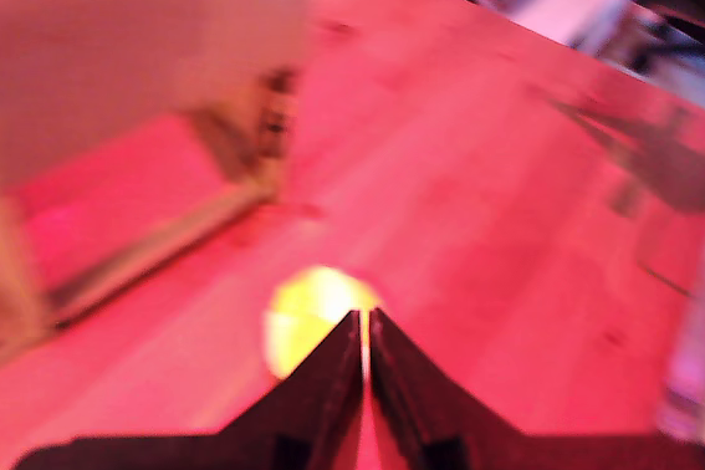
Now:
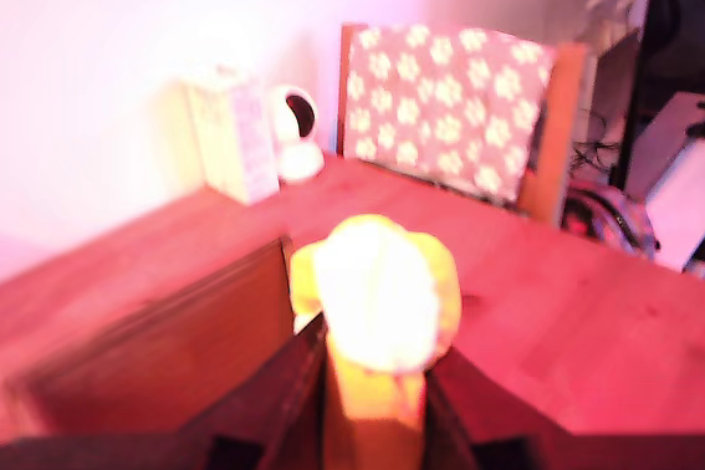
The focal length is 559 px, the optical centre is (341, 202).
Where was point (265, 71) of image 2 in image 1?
out of view
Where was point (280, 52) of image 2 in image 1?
out of view
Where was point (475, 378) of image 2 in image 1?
on the gripper
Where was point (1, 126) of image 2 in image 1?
out of view
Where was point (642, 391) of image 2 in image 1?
[435, 73]
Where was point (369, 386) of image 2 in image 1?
moved
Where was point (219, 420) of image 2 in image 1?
on the gripper
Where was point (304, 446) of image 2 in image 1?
on the gripper
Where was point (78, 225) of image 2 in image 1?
out of view
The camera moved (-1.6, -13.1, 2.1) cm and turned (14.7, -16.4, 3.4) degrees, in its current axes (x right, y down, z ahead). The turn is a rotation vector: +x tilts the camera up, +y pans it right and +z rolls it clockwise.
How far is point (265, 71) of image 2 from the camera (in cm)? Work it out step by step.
In image 1: out of view, so can't triangulate
Estimated depth ≈ 76.3 cm
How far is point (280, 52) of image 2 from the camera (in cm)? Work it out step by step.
In image 1: out of view, so can't triangulate
Estimated depth ≈ 77.2 cm
